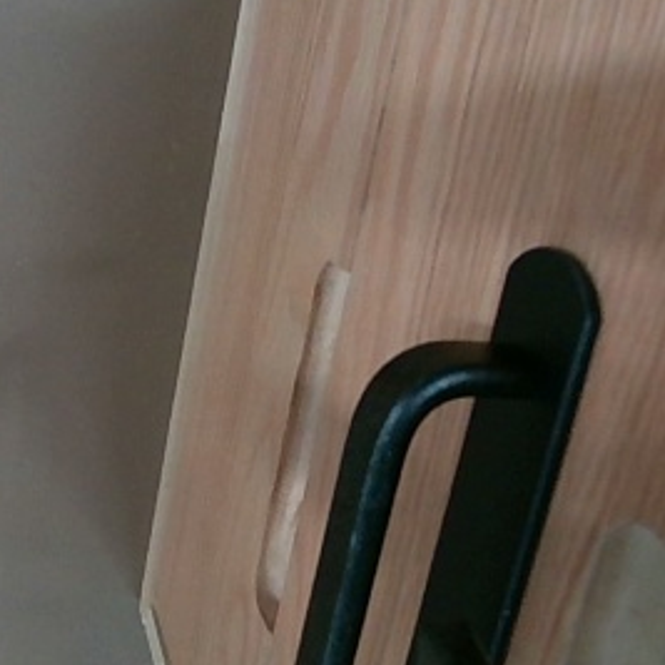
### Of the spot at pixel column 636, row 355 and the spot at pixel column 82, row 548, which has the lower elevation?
It's the spot at pixel column 82, row 548.

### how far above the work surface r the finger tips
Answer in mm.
The drop is 272 mm.

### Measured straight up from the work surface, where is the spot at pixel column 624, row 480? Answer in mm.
It's 289 mm up.

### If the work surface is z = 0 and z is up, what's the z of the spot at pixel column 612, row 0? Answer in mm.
Its height is 252 mm.

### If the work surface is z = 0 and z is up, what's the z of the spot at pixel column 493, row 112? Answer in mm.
It's 220 mm up.

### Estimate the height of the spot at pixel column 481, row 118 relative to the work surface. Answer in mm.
It's 215 mm up.

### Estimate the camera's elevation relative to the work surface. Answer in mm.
It's 411 mm up.

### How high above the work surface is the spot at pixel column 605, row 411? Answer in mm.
It's 280 mm up.

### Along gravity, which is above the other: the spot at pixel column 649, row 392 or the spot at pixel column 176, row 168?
It's the spot at pixel column 649, row 392.

